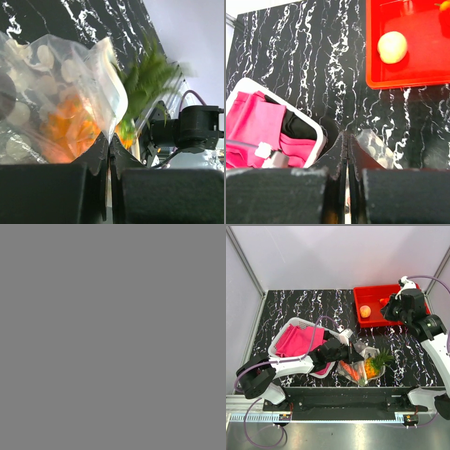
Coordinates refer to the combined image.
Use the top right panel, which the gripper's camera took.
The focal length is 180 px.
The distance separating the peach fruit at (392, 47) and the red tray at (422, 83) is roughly 11.7 centimetres.
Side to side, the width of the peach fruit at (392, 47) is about 6.9 centimetres.
